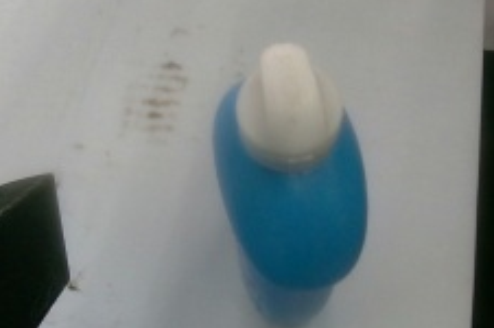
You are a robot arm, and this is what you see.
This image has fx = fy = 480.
Length of the straight line joining the bottle near [285, 145] and the white cap near [289, 106]? 1.2 centimetres
The white cap — how wide is it in reality? 3.3 centimetres
